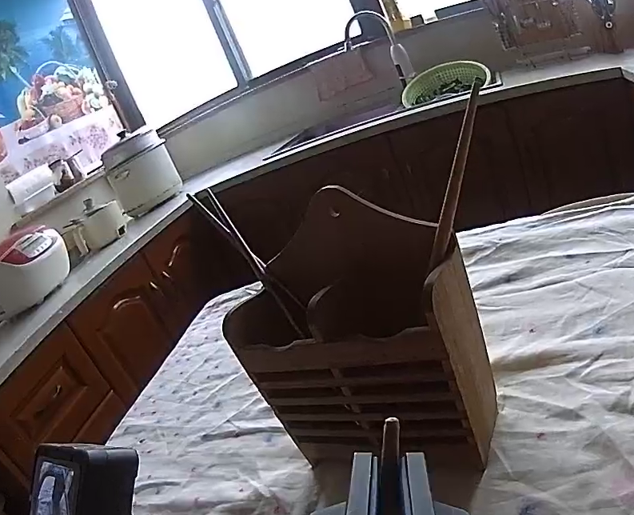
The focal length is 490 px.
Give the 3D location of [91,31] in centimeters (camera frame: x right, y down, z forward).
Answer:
(-123.5, -125.4, 227.1)

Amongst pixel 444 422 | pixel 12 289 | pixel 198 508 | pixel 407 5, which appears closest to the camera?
pixel 444 422

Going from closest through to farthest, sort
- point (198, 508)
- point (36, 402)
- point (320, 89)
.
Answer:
point (198, 508) < point (36, 402) < point (320, 89)

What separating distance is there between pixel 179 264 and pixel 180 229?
12.1 cm

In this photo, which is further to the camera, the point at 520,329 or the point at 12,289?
the point at 12,289

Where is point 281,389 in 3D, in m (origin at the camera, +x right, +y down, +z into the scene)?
(-0.025, 0.088, 0.325)

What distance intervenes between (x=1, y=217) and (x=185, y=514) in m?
1.650

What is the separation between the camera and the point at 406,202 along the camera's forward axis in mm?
1503

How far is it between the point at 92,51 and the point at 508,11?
203.7 cm

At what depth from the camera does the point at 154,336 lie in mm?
1403

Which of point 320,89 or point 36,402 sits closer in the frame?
point 36,402

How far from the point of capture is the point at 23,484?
2.920ft

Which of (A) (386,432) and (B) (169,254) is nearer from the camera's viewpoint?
(A) (386,432)

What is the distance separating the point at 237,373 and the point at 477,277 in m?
0.281

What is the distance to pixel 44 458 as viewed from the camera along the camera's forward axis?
225mm

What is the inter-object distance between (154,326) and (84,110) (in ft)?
4.629

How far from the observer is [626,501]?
211 mm

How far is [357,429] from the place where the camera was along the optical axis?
1.029 ft

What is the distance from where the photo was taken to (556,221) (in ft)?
1.764

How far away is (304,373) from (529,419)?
16.0cm

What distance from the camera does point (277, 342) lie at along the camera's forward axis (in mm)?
337

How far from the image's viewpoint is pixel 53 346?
1.086m

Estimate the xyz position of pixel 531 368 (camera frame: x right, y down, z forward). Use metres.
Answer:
(0.165, 0.083, 0.348)
